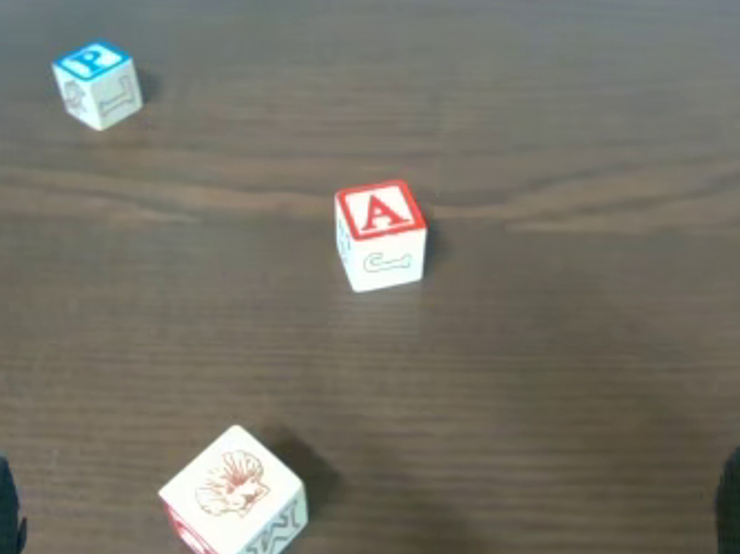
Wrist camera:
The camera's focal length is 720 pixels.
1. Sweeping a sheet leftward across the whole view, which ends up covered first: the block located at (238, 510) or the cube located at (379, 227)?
the cube
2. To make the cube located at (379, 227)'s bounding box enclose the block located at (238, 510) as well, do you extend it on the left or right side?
left
